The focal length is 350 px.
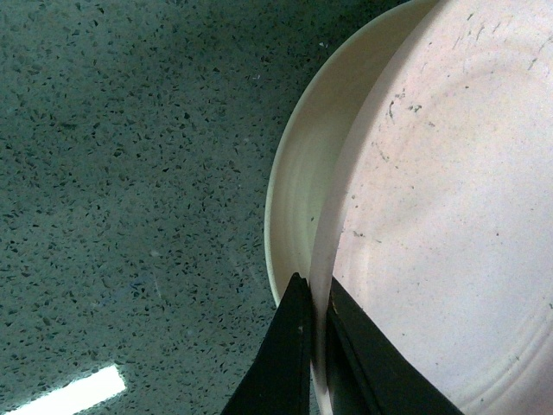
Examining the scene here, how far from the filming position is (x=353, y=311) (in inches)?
3.25

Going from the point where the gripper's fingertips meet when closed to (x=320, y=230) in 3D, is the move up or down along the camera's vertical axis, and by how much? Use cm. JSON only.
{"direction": "up", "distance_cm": 1.7}

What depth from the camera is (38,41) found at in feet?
0.459

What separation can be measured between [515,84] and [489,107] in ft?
0.047

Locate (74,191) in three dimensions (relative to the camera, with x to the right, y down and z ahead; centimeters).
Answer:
(-8.9, -0.9, 15.1)

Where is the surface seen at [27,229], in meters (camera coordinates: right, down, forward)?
(-0.108, 0.007, 0.148)

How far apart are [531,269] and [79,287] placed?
0.204 meters

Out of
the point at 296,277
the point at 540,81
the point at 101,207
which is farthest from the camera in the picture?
the point at 101,207

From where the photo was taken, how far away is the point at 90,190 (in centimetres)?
15.3

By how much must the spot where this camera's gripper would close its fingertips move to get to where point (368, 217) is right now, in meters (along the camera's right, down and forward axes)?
(0.020, -0.020, 0.008)

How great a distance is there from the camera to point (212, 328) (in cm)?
18.0

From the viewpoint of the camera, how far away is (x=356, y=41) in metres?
0.161

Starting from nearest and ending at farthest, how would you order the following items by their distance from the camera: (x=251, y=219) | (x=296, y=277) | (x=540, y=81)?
(x=296, y=277)
(x=540, y=81)
(x=251, y=219)

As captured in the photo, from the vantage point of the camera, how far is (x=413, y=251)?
0.398ft

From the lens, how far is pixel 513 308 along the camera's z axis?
0.500ft

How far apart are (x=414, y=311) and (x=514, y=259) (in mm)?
54

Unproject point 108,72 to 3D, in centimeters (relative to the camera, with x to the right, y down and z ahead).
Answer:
(-7.3, -6.1, 14.8)

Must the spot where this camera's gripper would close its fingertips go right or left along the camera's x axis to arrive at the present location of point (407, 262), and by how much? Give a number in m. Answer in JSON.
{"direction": "right", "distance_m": 0.037}

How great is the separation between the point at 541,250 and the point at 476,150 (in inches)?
2.48

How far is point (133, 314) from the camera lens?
0.167m

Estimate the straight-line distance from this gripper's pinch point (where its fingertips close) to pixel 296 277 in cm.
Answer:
0.4

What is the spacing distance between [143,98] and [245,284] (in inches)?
4.04

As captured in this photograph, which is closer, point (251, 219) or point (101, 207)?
point (101, 207)

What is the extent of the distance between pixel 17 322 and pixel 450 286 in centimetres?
18.5

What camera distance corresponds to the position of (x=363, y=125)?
77mm

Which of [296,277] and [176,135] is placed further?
[176,135]

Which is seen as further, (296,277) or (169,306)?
(169,306)
